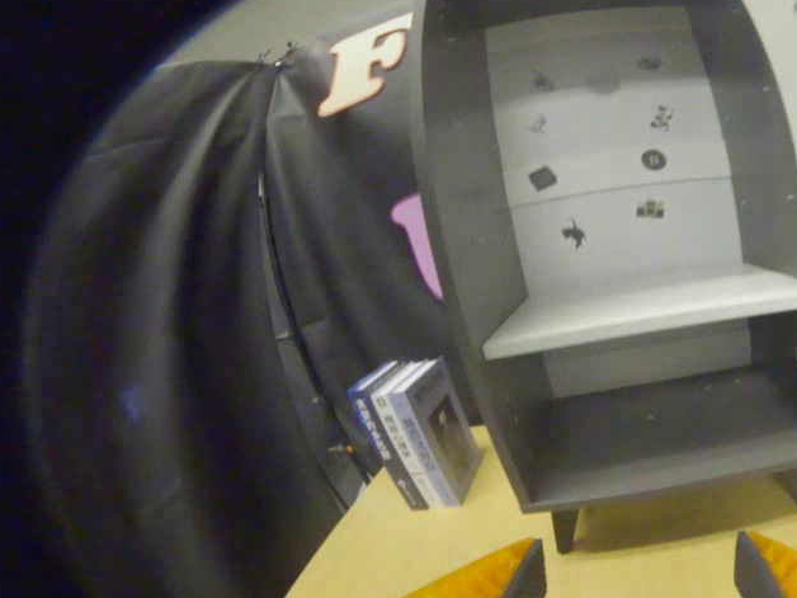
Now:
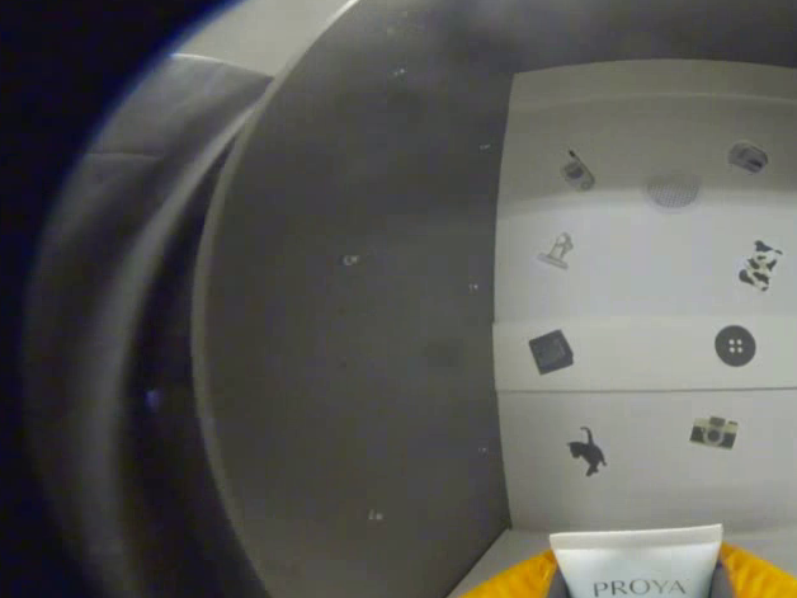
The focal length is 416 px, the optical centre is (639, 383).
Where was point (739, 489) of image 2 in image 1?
[671, 240]
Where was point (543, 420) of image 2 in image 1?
[542, 219]
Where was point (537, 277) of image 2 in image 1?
[526, 140]
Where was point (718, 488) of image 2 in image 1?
[659, 241]
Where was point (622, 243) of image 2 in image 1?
[575, 114]
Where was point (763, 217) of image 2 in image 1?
[661, 93]
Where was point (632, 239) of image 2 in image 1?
[581, 111]
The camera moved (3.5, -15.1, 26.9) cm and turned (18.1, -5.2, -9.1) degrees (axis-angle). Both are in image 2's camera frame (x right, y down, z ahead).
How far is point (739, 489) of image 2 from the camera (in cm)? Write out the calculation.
In image 1: (671, 240)
Lens distortion: too large to triangulate
Depth ≈ 41.1 cm
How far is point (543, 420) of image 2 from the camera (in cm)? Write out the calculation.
In image 1: (542, 219)
Lens distortion: too large to triangulate
Depth ≈ 41.6 cm
